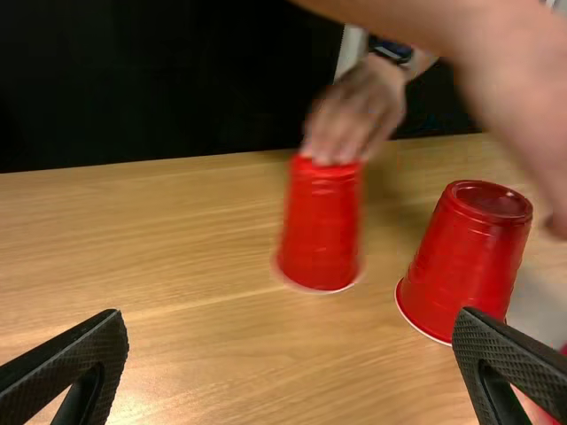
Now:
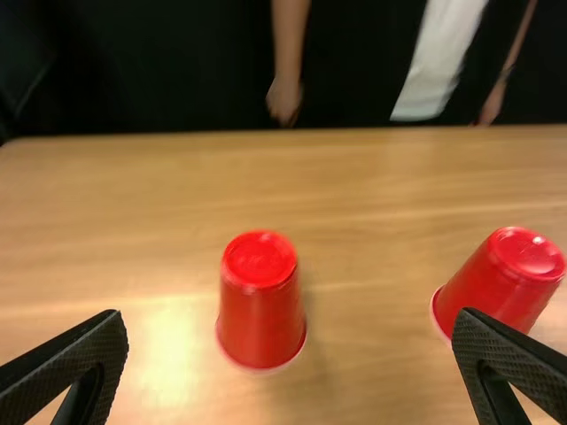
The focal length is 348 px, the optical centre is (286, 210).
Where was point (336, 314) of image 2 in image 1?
[288, 315]
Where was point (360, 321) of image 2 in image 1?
[317, 319]
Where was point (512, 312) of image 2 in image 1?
[488, 276]
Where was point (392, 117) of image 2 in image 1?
hidden
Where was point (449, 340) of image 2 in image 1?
[423, 326]
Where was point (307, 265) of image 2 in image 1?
[249, 266]
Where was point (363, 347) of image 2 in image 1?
[325, 347]
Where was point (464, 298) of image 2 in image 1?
[434, 272]
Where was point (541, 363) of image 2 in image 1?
on the gripper
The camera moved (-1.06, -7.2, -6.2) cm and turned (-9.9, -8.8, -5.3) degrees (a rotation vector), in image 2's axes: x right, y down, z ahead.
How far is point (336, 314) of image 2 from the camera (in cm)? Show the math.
Match in image 1: (288, 315)
Lens distortion: small
With the camera's turn undone = (288, 315) rotated by (9.9, 8.8, 5.3) degrees = (334, 255)
Parallax in y = 255 - 314 = -59 px
Pixels from centre = 255 - 210 = 45 px
Depth = (focal length * move down - pixels from centre * move ahead) / parallax = (348 * (-7.2) - 45 * (-6.2)) / (-59) = (-2505.6 - (-279)) / (-59) = -2226.6 / (-59) = 37.7 cm
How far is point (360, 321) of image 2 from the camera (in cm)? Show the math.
Match in image 1: (317, 319)
Lens distortion: small
With the camera's turn undone = (317, 319) rotated by (9.9, 8.8, 5.3) degrees = (362, 262)
Parallax in y = 262 - 321 = -59 px
Pixels from centre = 262 - 210 = 52 px
Depth = (focal length * move down - pixels from centre * move ahead) / parallax = (348 * (-7.2) - 52 * (-6.2)) / (-59) = (-2505.6 - (-322.4)) / (-59) = -2183.2 / (-59) = 37.0 cm
